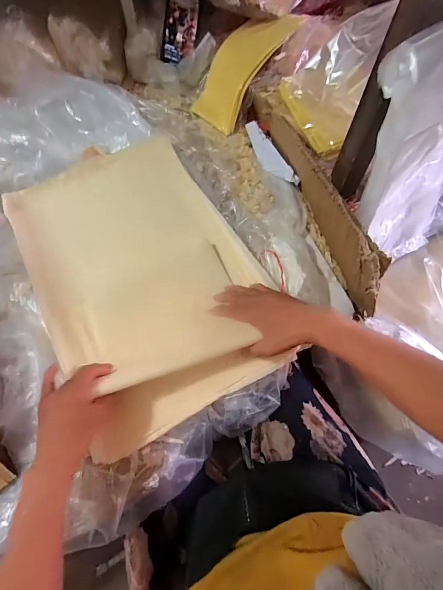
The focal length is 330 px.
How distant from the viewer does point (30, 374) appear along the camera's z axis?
461 millimetres

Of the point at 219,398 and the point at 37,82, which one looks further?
the point at 37,82

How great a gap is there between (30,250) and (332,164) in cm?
51.5

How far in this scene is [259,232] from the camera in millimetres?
561

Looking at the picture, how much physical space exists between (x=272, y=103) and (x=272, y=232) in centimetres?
27.8

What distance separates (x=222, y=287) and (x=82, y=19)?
2.202 ft

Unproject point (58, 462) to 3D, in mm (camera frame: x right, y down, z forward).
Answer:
(-176, 181, 355)

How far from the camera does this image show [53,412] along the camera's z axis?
377 millimetres

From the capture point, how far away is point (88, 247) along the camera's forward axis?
55.7 cm

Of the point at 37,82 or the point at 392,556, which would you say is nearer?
the point at 392,556

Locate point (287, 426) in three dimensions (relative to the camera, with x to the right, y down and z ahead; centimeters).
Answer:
(9.7, 19.4, 48.5)

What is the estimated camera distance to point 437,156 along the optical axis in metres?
0.453

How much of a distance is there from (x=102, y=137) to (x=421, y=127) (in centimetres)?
54.7

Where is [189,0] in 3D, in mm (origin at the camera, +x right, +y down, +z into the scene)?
(-69, -642, 706)

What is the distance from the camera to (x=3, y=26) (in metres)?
0.645

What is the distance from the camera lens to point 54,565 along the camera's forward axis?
1.054 ft

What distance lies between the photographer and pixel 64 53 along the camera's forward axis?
70.1 cm

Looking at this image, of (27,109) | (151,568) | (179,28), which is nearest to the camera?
(151,568)

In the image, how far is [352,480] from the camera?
403 millimetres

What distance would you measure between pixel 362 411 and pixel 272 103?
0.689 meters

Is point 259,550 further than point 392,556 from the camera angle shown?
Yes

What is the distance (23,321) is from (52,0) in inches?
28.38

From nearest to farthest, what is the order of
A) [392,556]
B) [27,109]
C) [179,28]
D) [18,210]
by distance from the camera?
[392,556]
[18,210]
[27,109]
[179,28]
